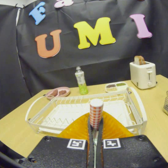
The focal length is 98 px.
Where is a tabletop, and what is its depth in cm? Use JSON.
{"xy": [166, 132], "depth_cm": 17.9}
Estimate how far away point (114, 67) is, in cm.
89.8
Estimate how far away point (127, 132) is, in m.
0.077
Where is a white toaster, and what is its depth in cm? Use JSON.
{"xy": [143, 74], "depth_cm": 55.1}
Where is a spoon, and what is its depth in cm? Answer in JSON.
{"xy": [96, 113], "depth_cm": 9.4}
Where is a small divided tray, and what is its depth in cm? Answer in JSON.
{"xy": [116, 86], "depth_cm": 71.0}
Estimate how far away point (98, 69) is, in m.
0.908
